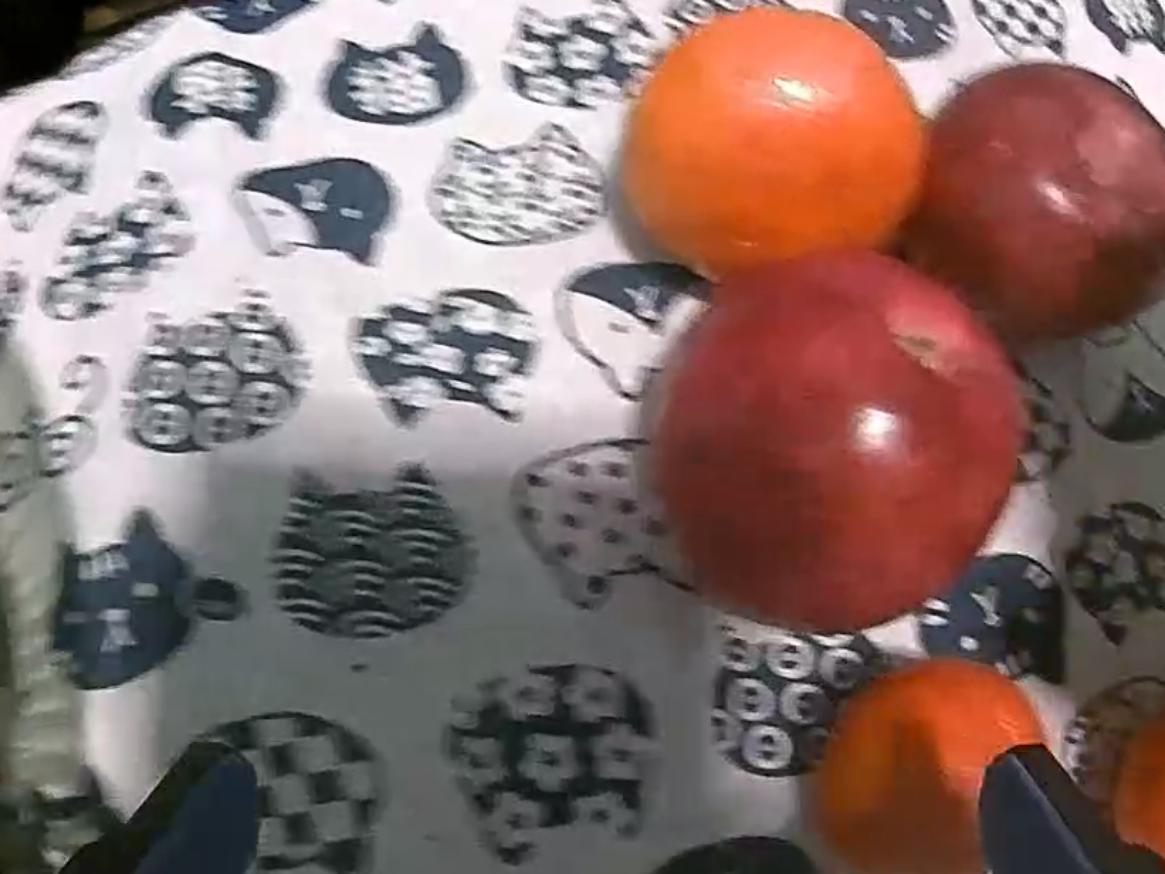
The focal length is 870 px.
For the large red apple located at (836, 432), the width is 2.5 inches.
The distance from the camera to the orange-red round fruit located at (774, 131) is 6.2 inches.
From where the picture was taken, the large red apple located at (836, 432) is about 5.1 inches away.
